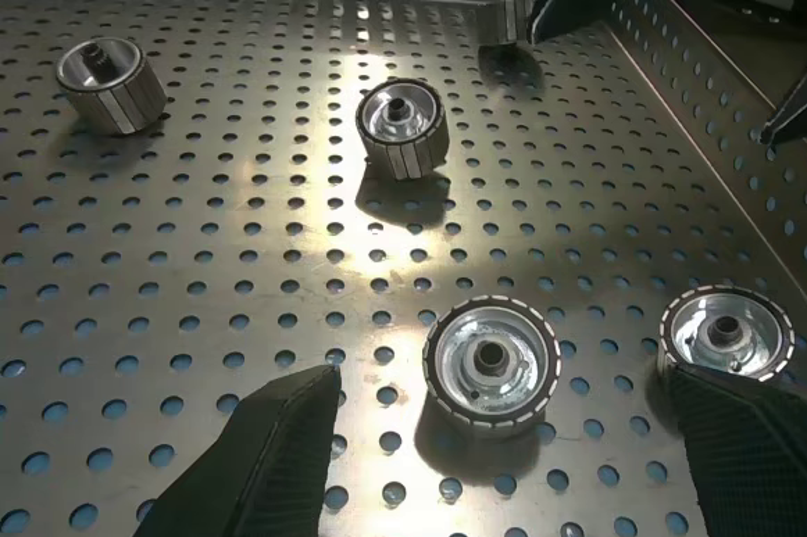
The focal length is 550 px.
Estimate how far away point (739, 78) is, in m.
0.250
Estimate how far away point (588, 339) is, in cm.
18.2
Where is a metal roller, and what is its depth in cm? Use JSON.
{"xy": [109, 82], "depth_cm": 21.5}
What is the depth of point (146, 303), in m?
0.172
